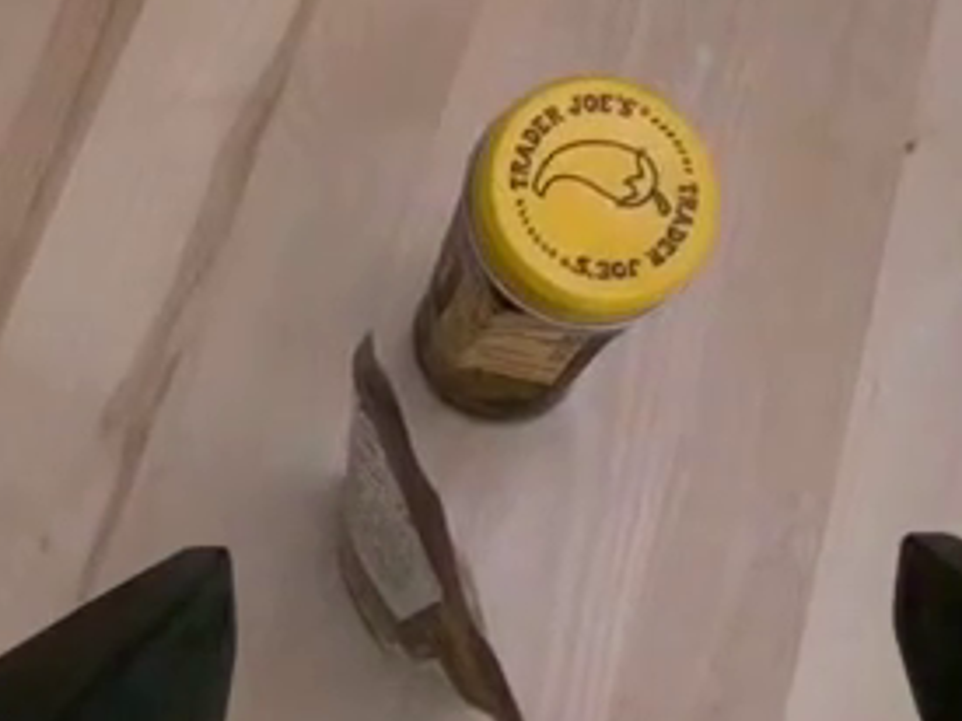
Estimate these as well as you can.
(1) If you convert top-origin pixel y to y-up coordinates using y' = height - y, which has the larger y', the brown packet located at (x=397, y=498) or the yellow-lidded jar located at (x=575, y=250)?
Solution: the yellow-lidded jar
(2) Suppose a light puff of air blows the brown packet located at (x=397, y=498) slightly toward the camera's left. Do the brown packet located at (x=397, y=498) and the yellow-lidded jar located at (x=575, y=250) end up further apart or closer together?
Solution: further apart
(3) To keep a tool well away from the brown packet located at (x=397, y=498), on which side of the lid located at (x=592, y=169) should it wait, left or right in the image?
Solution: right
